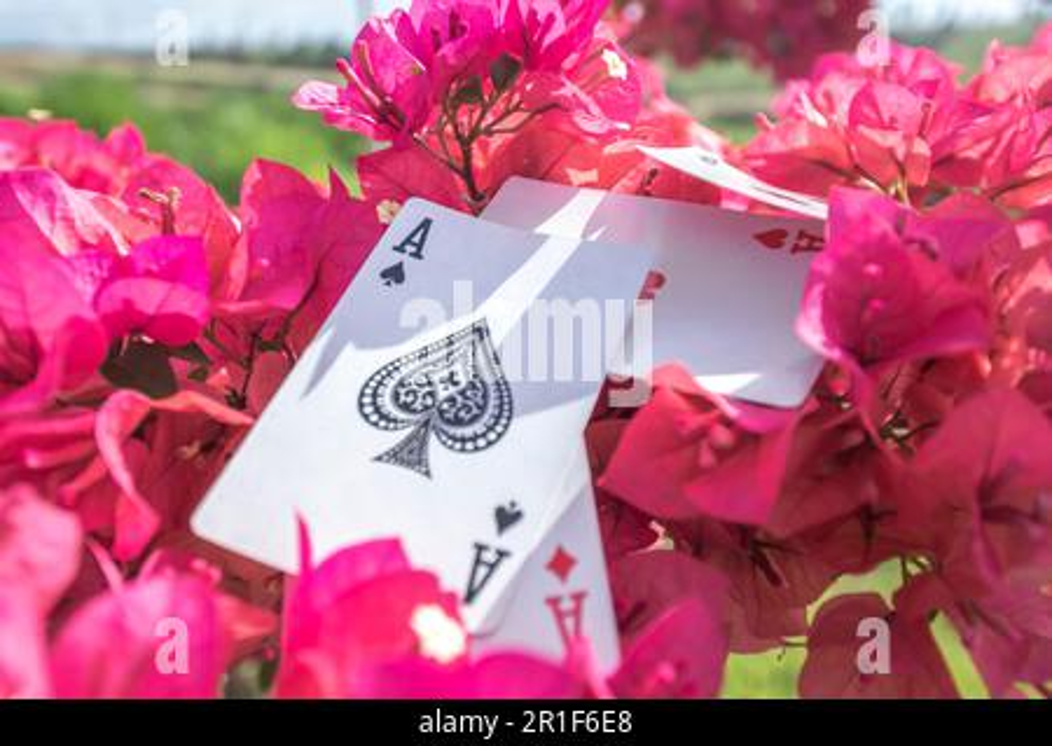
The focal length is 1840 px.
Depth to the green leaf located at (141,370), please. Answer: ~38.2 cm
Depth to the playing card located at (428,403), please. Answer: ~38.1 cm
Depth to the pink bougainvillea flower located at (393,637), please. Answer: ~33.2 cm
